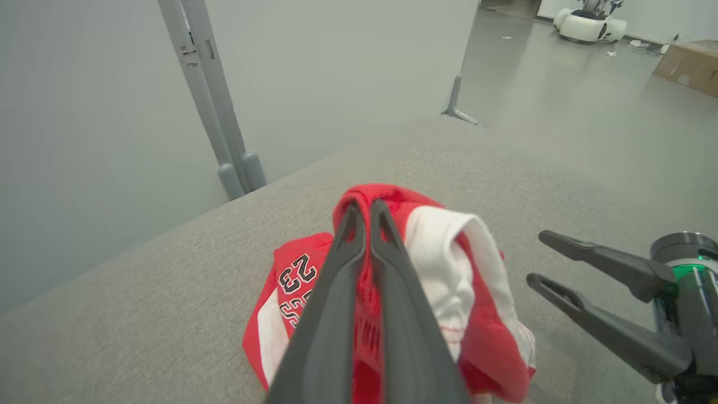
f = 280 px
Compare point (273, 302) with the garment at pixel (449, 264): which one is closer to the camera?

the garment at pixel (449, 264)

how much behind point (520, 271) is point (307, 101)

roughly 41.5 cm

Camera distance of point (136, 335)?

roughly 24.0 cm

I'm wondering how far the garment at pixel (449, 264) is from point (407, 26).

roughly 91.7 cm

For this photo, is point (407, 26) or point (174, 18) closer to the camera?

point (174, 18)

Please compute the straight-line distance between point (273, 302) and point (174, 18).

roughly 50.2 cm

